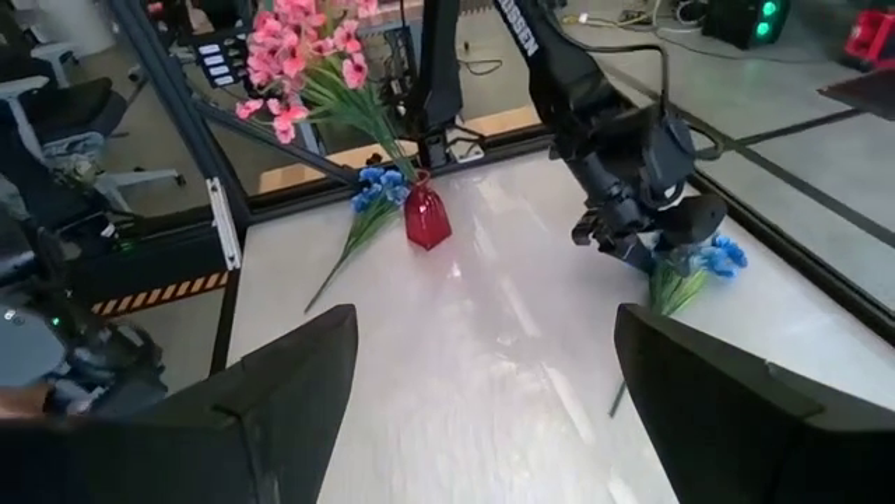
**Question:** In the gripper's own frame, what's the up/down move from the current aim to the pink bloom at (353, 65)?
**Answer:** up 7.0 cm

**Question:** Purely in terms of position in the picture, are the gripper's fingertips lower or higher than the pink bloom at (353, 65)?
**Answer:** lower

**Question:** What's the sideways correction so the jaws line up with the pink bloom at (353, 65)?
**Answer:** left 10.9 cm

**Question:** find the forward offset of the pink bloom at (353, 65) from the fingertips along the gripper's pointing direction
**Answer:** 41.0 cm

